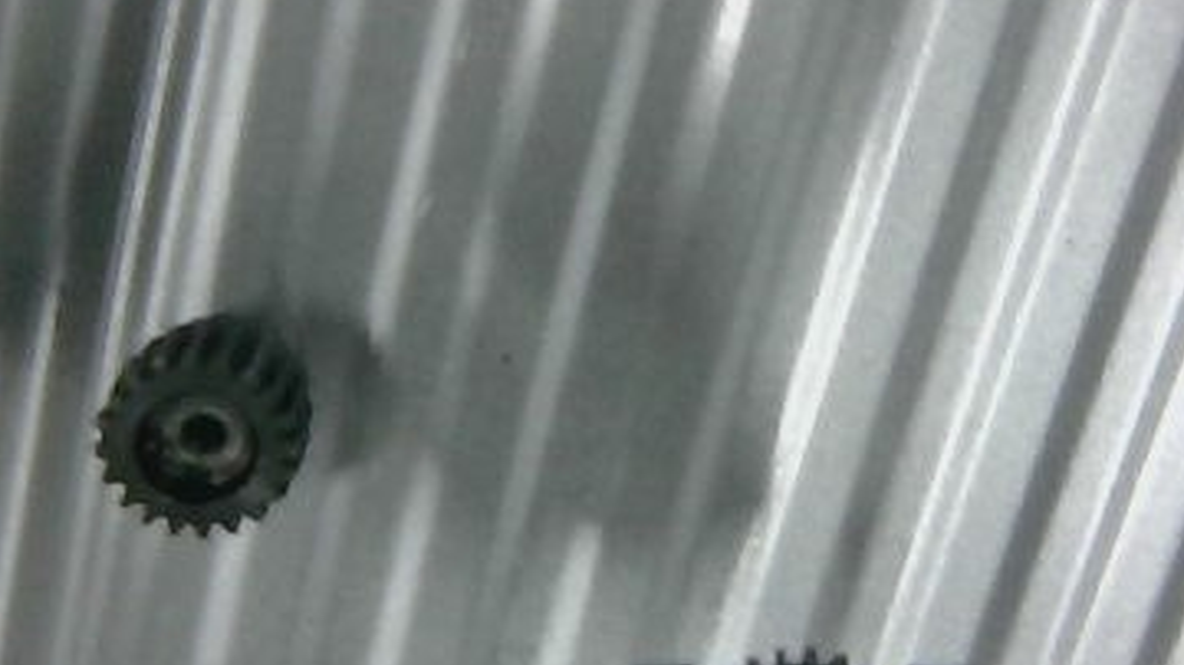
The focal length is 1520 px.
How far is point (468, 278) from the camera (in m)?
0.17
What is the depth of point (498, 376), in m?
0.18
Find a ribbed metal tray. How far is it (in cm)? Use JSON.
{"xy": [978, 103], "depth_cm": 17.0}
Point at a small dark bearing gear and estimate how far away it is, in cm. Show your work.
Pixel: (202, 429)
Opposite edges: (130, 504), (284, 351)
Span in pixels = √((284 − 130)² + (504 − 351)²) = 217 px
Real span ≈ 2.2 cm
Depth = focal length × real span / span in pixels = 1520 × 2.2 / 217 = 15.4 cm
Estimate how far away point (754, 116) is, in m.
0.17
